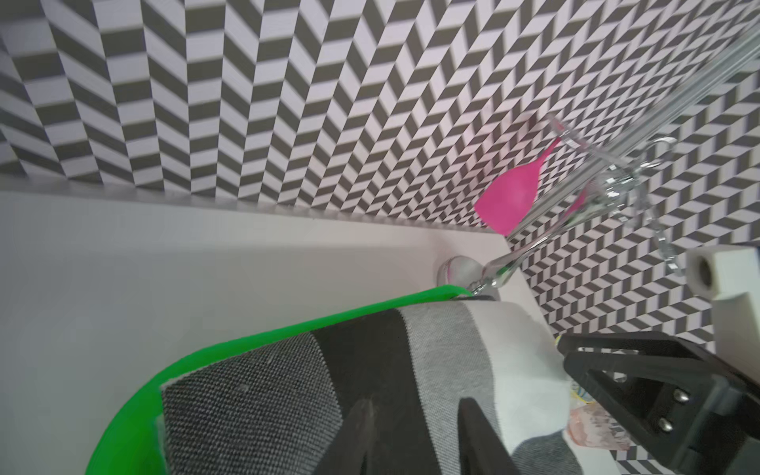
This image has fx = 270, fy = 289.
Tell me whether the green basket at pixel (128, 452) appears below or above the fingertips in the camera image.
Below

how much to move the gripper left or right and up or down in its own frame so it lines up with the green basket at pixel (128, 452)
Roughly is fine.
Left 15 cm, down 8 cm

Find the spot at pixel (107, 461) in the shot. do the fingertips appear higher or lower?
Higher

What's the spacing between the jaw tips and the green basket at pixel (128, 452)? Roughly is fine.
About 17 cm

